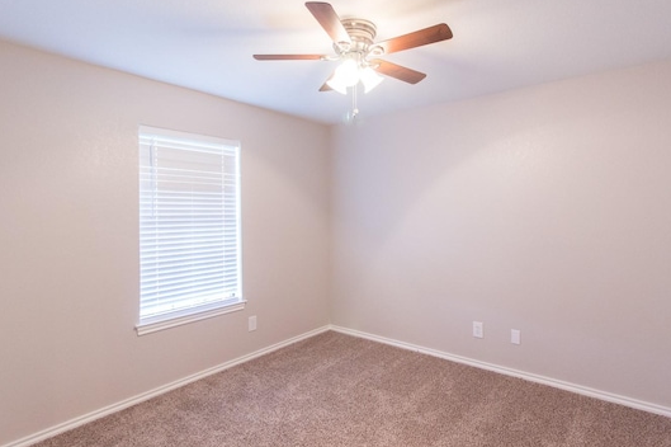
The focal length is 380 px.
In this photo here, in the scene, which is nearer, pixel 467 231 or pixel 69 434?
pixel 69 434

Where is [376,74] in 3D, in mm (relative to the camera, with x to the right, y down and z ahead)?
(227, -833, 2114)

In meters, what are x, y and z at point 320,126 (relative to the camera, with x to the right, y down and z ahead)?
(-0.17, -1.09, 4.26)

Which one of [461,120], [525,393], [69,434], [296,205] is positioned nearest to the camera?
[69,434]

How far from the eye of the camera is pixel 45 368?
2.38 metres

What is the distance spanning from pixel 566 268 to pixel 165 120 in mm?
3260

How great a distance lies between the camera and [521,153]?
3.07 metres

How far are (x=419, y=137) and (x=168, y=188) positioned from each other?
7.46 ft

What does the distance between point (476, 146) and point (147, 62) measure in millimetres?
2616

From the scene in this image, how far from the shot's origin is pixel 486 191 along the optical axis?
3.26 meters

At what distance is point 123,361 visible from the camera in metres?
2.74

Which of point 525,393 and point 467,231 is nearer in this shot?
point 525,393

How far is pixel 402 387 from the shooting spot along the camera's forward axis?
297cm

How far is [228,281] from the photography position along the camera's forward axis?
3.48 metres

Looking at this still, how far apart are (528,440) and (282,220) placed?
2.65 metres

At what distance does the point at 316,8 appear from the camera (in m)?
1.45

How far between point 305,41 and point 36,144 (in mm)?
1734

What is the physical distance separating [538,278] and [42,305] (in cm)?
345

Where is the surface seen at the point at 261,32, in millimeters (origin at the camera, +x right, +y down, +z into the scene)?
(-404, -1051, 2084)

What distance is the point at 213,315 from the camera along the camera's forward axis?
3.29m

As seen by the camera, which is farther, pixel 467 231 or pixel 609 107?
pixel 467 231

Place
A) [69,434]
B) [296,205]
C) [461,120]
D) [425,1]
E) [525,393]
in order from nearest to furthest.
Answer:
[425,1]
[69,434]
[525,393]
[461,120]
[296,205]

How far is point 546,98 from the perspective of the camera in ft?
9.61
